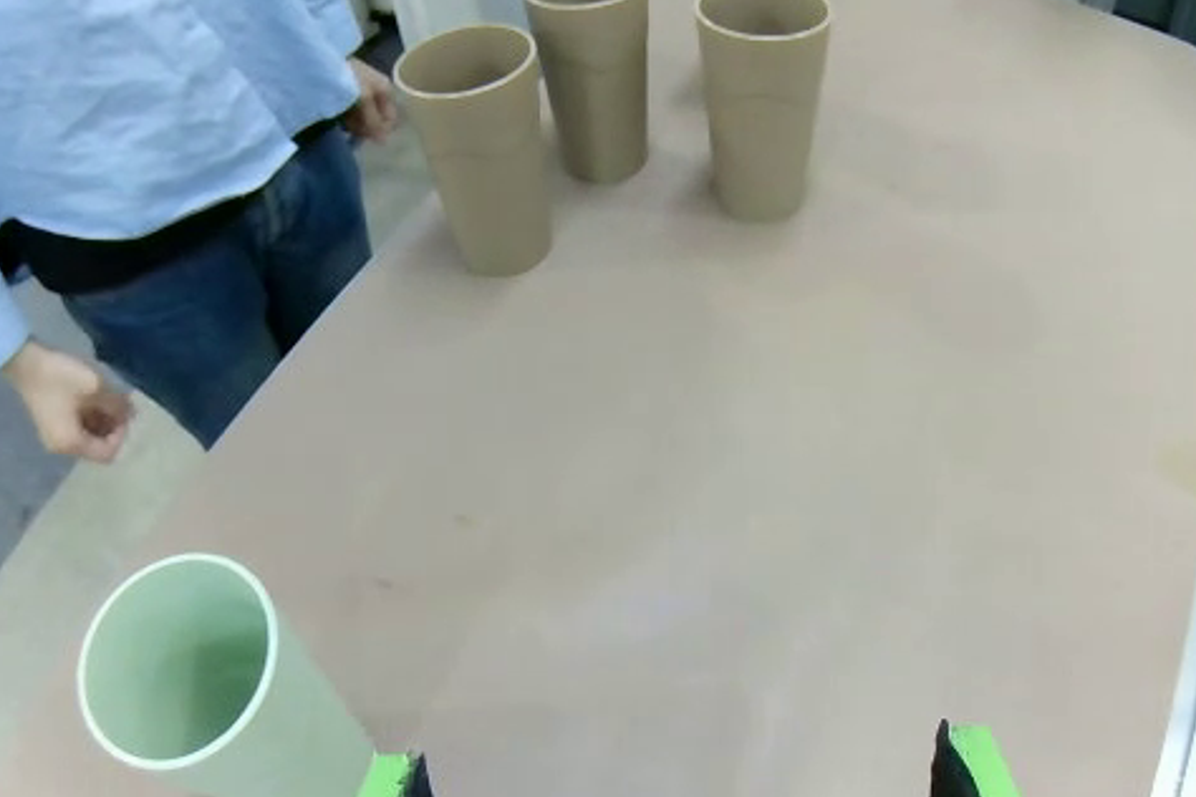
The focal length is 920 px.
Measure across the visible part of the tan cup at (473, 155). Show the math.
Physical size ≈ 7.3 cm
Edge pixels: (431, 171), (540, 131)
Size in pixels = sqrt((540 - 431)^2 + (171 - 131)^2) = 116 px
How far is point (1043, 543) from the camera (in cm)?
47.8
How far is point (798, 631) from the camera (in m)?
0.468
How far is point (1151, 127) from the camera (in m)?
0.682
